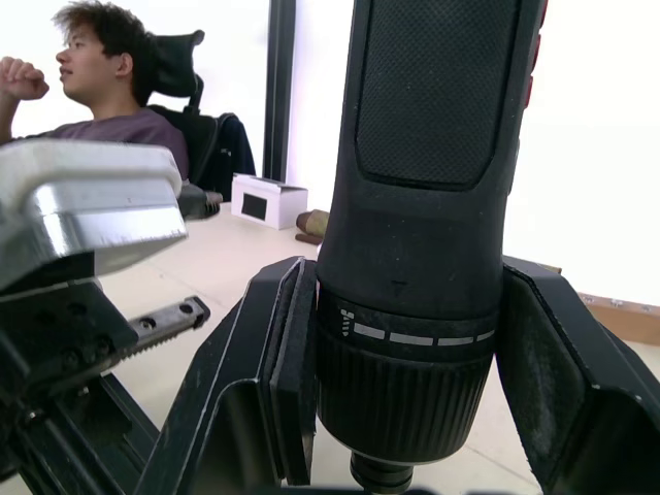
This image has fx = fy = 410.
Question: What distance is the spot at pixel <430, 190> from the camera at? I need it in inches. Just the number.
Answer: 2.8

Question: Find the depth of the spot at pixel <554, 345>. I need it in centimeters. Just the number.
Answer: 6.4

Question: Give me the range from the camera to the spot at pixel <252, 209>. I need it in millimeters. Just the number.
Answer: 767

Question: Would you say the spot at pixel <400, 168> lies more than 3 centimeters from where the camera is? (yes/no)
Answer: yes

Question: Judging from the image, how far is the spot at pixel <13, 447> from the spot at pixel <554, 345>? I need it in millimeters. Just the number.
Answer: 124

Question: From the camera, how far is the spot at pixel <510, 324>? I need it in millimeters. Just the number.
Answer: 80

